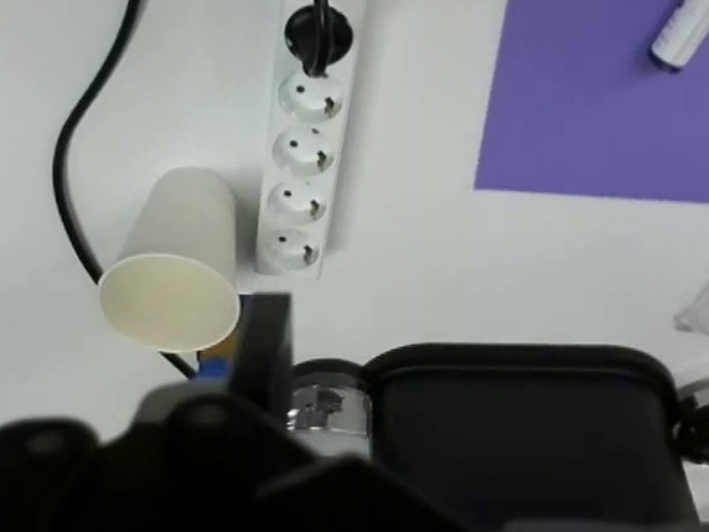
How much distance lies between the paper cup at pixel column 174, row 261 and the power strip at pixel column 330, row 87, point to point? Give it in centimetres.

14.5

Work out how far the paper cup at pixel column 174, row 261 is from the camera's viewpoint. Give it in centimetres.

56.5

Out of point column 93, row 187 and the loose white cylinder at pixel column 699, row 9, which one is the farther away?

point column 93, row 187

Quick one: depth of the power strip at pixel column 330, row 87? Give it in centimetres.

56.5

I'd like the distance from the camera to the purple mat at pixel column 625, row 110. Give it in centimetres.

59.7

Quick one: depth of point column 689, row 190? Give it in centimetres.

63.9

